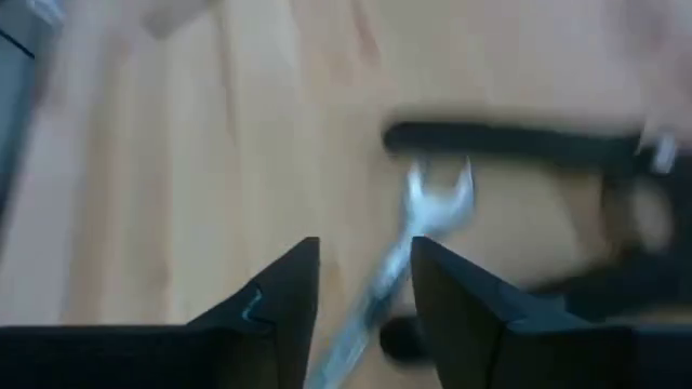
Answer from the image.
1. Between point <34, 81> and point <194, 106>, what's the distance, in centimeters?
Estimated: 20.3 cm.
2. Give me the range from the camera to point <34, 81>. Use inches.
Roughly 12.0 in from the viewpoint.
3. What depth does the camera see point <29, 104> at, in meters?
Point <29, 104> sits about 0.292 m away.
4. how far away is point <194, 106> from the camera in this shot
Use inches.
It's 8.7 in away.
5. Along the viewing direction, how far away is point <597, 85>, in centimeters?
Maybe 14.0 cm.
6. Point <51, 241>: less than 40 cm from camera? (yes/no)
yes
